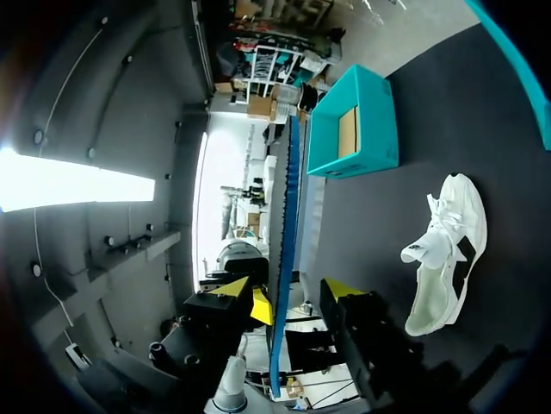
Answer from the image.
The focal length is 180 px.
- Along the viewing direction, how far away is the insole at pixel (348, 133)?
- around 66.2 cm
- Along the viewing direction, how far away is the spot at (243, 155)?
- around 426.3 cm
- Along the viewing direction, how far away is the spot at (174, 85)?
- around 286.8 cm
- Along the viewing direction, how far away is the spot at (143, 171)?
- around 274.3 cm
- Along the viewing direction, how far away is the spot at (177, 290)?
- around 423.6 cm
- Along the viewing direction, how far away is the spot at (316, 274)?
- around 89.0 cm
